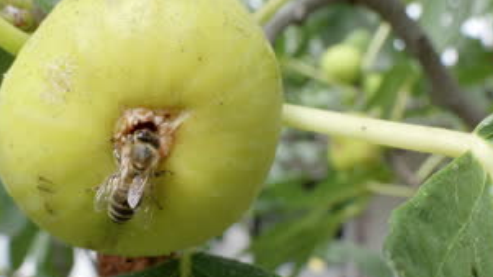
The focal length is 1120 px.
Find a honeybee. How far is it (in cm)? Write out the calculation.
Location: (130, 176)
Opposite edges: (110, 218), (151, 130)
Size in the image = sqrt((151 - 110)^2 + (218 - 130)^2) = 97 px
True size: about 1.3 cm
Distance from the camera = focal length * true size / size in the image = 1120 * 1.3 / 97 = 15.0 cm
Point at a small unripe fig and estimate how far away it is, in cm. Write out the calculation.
Location: (140, 113)
Opposite edges: (31, 218), (244, 9)
Size in the image = sqrt((244 - 31)^2 + (218 - 9)^2) = 298 px
True size: about 4.0 cm
Distance from the camera = focal length * true size / size in the image = 1120 * 4.0 / 298 = 15.0 cm
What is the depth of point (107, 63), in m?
0.146
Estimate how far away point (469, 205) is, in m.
0.164
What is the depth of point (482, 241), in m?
0.164
